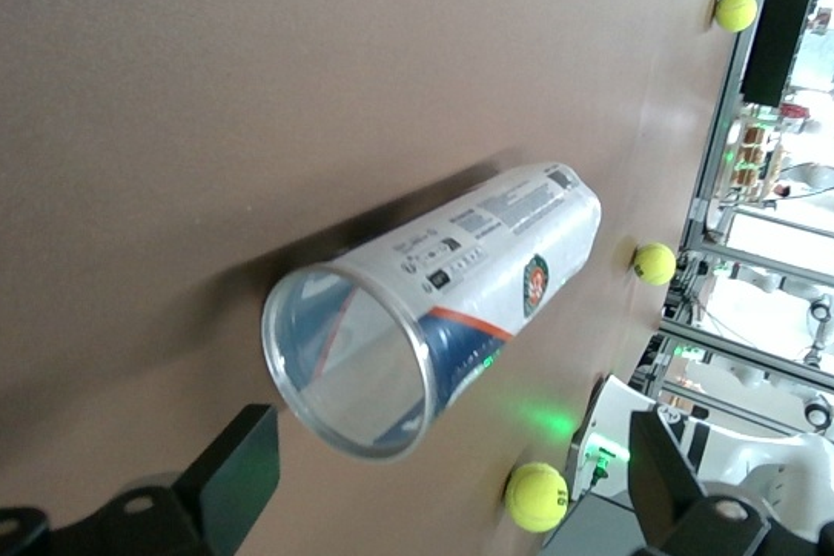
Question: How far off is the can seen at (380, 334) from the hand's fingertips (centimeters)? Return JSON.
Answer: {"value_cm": 6.8}

